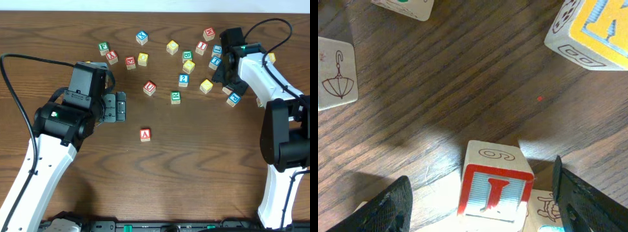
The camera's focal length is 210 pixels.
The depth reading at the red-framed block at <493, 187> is 3.6 inches.
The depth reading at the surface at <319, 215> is 5.1 inches.
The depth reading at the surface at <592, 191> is 2.7 inches.
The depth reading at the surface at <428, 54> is 4.3 inches.
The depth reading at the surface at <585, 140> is 4.6 inches.
